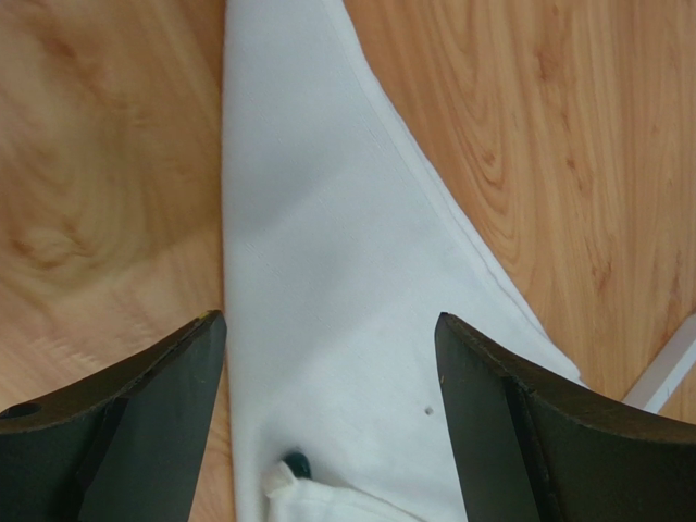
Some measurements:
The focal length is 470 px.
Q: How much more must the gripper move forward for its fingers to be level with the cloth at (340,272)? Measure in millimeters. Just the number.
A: 58
